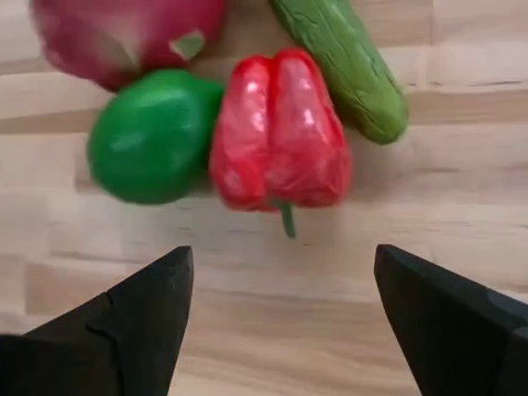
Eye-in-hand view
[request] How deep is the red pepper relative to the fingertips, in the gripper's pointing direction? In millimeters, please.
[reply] 56 mm.
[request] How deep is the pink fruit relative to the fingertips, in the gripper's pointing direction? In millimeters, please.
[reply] 91 mm.
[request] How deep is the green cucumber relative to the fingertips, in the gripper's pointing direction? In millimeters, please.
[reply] 107 mm.
